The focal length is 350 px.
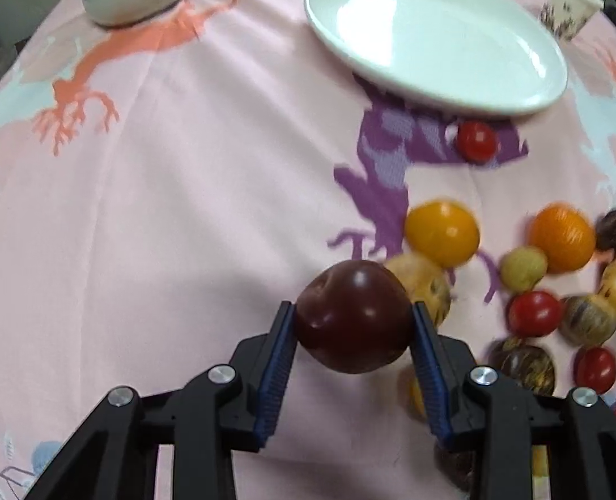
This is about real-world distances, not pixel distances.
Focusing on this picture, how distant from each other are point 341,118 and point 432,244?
11.3cm

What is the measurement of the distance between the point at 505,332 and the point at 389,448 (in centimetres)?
9.5

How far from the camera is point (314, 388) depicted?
16.8cm

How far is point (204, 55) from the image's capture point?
9.84 inches

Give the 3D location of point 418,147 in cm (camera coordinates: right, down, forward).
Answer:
(7.5, -7.0, 22.2)

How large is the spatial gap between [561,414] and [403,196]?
0.544ft

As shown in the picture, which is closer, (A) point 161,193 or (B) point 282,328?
(B) point 282,328

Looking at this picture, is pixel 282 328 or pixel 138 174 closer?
pixel 282 328

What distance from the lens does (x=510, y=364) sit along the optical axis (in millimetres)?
149

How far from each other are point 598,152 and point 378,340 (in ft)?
0.985

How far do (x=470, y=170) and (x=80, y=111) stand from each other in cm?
31.2

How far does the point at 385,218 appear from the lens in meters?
0.202

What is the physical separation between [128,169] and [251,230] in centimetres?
10.1

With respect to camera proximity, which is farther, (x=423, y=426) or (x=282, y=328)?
(x=423, y=426)

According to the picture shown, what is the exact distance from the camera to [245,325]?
179mm

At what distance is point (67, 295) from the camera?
0.178m

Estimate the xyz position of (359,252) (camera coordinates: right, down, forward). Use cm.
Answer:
(2.9, 0.2, 19.5)

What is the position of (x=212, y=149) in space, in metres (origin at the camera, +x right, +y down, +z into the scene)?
(-0.064, -0.064, 0.217)

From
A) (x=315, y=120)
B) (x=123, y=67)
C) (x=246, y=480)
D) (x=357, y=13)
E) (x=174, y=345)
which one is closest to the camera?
(x=246, y=480)

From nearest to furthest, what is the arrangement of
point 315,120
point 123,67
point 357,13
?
point 315,120 < point 123,67 < point 357,13

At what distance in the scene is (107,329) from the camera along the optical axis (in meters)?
0.173

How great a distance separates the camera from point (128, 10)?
261 millimetres

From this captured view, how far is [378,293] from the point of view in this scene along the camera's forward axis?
0.106 m
